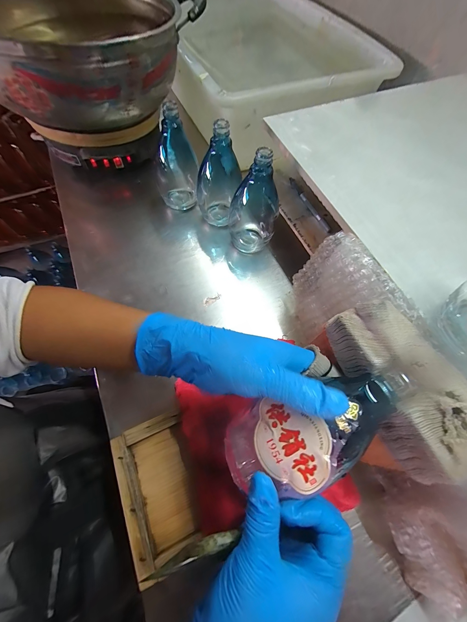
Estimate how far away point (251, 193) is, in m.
0.317
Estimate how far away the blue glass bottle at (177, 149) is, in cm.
37.8
